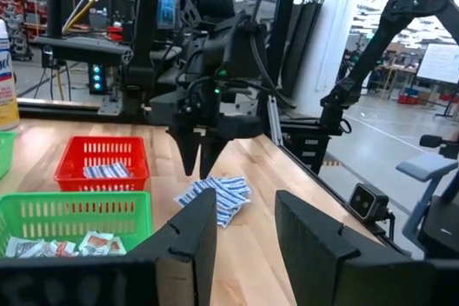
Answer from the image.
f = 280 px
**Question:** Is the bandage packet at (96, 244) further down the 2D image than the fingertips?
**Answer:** Yes

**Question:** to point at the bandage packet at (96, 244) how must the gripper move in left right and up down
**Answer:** Left 149 millimetres / down 142 millimetres

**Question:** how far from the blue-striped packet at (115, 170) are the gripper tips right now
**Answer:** 370 millimetres

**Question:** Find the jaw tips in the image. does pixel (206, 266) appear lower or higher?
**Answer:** Lower

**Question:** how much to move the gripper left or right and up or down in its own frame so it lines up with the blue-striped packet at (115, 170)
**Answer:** Left 179 millimetres / down 120 millimetres

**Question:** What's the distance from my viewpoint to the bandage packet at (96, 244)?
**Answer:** 303 millimetres

